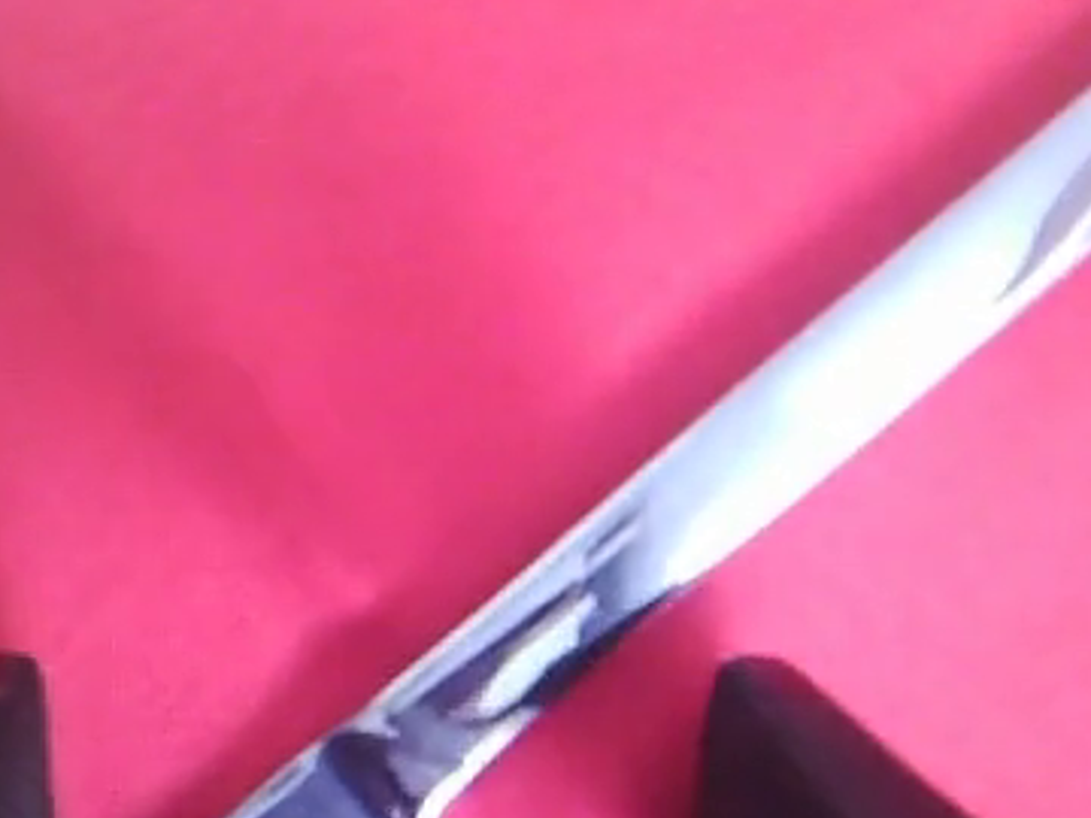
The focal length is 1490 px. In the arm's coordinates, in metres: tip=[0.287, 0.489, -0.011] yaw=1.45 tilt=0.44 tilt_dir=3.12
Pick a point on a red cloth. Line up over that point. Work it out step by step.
Red cloth: at (104, 180)
Spot straight below the gripper: (389, 773)
Offset right in the image ~ -0.025 m
Offset up in the image ~ 0.047 m
Image right, in the arm's axes = (cos(yaw), sin(yaw)) = (cos(1.45), sin(1.45)) = (0.121, 0.993)
Image up, in the arm's axes = (-sin(yaw), cos(yaw)) = (-0.993, 0.121)
Move = offset right * image right + offset up * image up = -0.025 * (0.121, 0.993) + 0.047 * (-0.993, 0.121) = (-0.050, -0.019) m
Target = tip + move = (0.287, 0.489) + (-0.050, -0.019) = (0.237, 0.470) m
Length of the move = sqrt((-0.050)**2 + (-0.019)**2) = 0.053 m
Lined up to begin with (within 0.02 m)? 0.053 >= 0.02, so no
